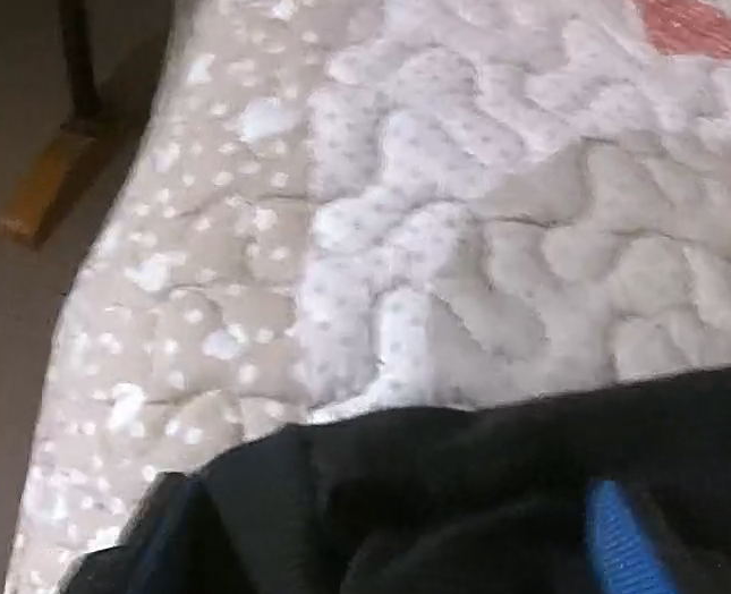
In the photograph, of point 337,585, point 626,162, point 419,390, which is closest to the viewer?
point 337,585

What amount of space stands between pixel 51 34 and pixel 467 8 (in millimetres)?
497

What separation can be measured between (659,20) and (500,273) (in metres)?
0.102

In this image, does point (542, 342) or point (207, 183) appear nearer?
point (542, 342)

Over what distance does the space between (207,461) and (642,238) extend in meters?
0.098

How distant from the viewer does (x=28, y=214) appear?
0.400m

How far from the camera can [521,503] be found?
0.108 metres

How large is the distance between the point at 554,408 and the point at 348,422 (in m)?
0.035

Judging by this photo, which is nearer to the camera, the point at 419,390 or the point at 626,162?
the point at 419,390

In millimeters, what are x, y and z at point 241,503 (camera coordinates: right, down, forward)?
(-20, 34, 109)

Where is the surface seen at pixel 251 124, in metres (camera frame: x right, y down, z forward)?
(-0.026, -0.039, 0.153)

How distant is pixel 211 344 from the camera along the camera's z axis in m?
0.132

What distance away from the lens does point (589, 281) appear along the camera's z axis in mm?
133

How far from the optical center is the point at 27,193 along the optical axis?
0.405 m

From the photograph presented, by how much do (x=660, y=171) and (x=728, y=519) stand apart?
8.0cm

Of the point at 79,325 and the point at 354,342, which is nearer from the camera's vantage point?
the point at 354,342

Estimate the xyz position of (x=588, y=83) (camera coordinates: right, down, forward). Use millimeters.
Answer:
(53, -52, 156)

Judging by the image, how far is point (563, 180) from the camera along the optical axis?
0.143 metres

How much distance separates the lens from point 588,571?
0.103 meters

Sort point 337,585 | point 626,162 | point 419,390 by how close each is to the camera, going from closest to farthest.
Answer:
1. point 337,585
2. point 419,390
3. point 626,162

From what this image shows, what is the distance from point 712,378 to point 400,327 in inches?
2.37

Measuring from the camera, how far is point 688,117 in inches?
6.23

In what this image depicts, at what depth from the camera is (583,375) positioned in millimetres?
125
